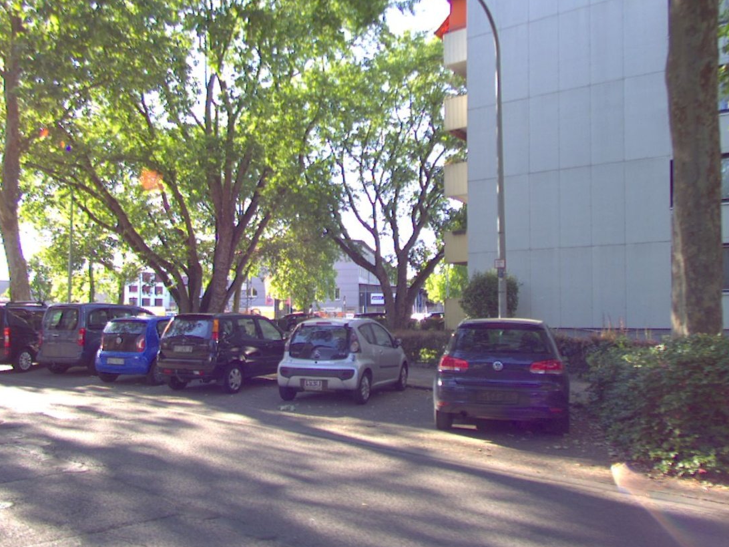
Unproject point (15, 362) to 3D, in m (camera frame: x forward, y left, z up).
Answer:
(16.66, 9.08, -2.25)

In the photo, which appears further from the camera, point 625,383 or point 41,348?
point 41,348

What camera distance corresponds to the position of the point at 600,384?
10999mm

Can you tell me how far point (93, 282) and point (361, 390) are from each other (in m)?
63.4

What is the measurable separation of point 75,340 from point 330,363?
7.64m

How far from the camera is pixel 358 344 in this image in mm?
11376

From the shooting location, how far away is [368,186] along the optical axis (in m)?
41.5

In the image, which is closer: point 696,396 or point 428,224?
point 696,396

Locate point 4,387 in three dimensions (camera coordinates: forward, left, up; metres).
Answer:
(13.59, 7.66, -2.36)

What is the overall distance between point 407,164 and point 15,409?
1684 inches

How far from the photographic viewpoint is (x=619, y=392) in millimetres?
9618

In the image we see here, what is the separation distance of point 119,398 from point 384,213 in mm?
38326

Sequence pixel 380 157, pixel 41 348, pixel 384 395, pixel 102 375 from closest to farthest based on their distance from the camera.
pixel 384 395, pixel 102 375, pixel 41 348, pixel 380 157

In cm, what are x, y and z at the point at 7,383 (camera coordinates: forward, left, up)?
(1466, 819, -243)

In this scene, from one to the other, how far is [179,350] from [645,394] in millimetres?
8256

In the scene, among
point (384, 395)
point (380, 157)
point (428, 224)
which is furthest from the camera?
point (428, 224)

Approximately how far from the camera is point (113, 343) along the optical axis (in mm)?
13978

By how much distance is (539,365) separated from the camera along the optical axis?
826 centimetres

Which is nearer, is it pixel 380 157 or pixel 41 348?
pixel 41 348

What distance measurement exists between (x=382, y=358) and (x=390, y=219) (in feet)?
114

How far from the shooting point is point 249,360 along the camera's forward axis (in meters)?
13.0

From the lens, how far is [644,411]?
7741mm

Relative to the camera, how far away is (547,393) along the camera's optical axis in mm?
8080
